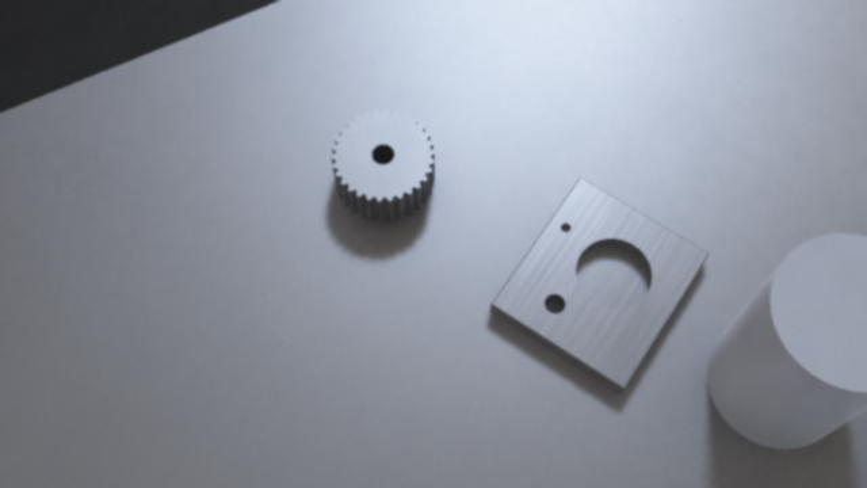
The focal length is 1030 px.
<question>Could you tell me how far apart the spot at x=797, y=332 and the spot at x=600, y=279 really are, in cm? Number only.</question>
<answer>10.9</answer>
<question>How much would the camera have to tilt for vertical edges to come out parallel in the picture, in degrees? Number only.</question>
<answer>67</answer>
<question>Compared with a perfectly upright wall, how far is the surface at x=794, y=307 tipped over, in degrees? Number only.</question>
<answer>90</answer>
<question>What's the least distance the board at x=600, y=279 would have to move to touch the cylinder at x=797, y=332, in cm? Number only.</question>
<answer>2.1</answer>
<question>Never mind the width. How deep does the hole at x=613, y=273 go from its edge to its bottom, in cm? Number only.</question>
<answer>0.8</answer>
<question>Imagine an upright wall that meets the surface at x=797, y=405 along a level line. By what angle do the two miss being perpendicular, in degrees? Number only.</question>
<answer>90</answer>
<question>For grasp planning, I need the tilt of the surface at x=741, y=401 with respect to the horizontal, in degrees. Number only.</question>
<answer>90</answer>
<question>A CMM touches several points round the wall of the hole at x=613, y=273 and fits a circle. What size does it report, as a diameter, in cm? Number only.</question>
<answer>3.2</answer>
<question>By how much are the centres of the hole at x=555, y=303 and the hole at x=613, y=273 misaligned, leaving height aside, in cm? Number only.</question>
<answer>2.8</answer>
